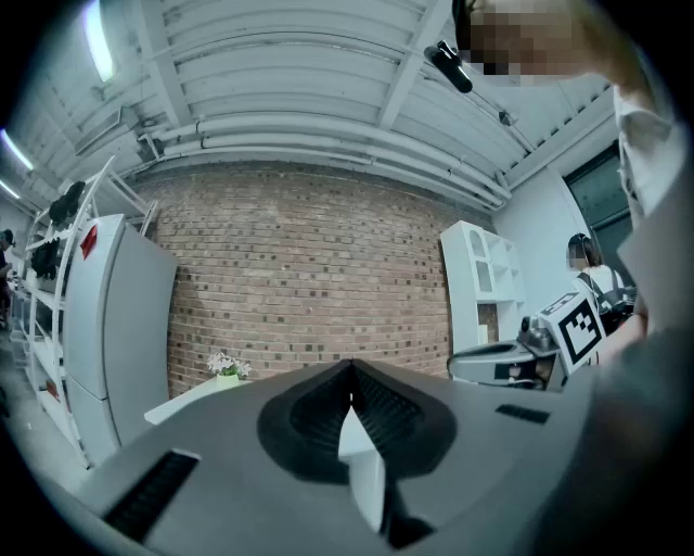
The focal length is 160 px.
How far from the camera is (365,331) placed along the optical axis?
107.7 cm

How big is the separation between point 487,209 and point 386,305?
2.123m

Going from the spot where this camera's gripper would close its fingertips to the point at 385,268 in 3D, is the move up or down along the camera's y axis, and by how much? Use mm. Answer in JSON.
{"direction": "up", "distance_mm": 120}

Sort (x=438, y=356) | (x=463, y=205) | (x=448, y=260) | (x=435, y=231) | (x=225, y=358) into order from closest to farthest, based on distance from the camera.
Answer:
(x=225, y=358) → (x=438, y=356) → (x=448, y=260) → (x=435, y=231) → (x=463, y=205)

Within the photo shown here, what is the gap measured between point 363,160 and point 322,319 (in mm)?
1379

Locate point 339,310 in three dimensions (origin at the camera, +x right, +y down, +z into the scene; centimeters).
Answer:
(-4.2, 21.7, 107.7)

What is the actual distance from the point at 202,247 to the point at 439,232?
204.3 cm

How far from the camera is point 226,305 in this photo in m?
0.923

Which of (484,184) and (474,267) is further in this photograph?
(484,184)

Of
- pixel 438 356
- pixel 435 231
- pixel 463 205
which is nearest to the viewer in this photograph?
pixel 438 356

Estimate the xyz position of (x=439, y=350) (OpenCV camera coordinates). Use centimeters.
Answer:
(75.3, 58.7, 115.1)

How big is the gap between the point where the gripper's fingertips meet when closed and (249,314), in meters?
1.062

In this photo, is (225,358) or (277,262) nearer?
(225,358)

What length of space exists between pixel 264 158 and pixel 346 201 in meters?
0.914

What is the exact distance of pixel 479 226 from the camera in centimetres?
165.8

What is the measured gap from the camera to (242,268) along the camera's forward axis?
100.2 centimetres

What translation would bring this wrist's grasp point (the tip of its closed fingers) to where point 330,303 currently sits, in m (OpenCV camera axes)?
(-0.115, 0.120, 0.965)

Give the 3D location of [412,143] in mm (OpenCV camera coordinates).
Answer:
(552, -1113, 1082)

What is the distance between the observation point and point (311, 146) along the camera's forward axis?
45.35 inches

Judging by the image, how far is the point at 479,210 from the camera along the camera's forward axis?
5.807 ft

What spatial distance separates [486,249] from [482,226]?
892 millimetres

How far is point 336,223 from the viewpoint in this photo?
4.036 ft

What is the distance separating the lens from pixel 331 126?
0.975m

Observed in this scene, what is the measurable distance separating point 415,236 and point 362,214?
1.674ft

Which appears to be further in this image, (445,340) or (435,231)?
(435,231)

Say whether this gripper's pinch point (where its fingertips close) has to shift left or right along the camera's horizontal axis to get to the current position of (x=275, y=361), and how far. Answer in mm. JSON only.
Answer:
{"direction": "left", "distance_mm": 447}

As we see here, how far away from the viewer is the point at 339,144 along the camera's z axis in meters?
1.136
